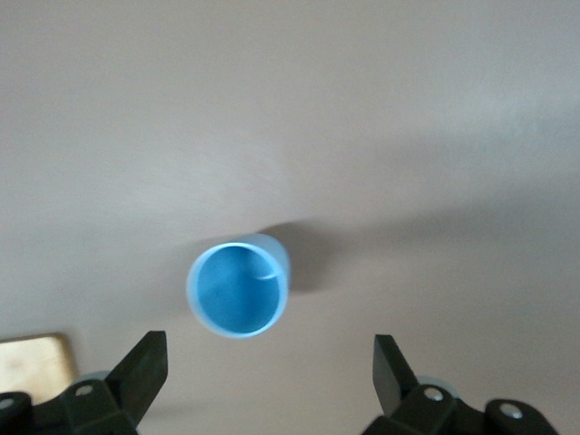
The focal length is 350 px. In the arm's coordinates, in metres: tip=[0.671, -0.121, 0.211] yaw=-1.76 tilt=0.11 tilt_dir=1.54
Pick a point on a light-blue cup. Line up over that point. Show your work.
Light-blue cup: pixel (237, 285)
Spot straight below the gripper: (304, 258)
Error right in the image ≈ -0.067 m
Error up in the image ≈ -0.024 m
Image right, in the arm's axes = (cos(yaw), sin(yaw)) = (cos(-1.76), sin(-1.76)) = (-0.188, -0.982)
Image up, in the arm's axes = (-sin(yaw), cos(yaw)) = (0.982, -0.188)
Move = error right × image right + error up × image up = -0.067 × (-0.188, -0.982) + (-0.024) × (0.982, -0.188) = (-0.011, 0.070) m
Goal = tip + move = (0.671, -0.121) + (-0.011, 0.070) = (0.660, -0.051) m
Distance to move = √((-0.011)² + 0.070²) = 0.071 m
Lined up to begin with (within 0.02 m)? 0.071 ≥ 0.02, so no
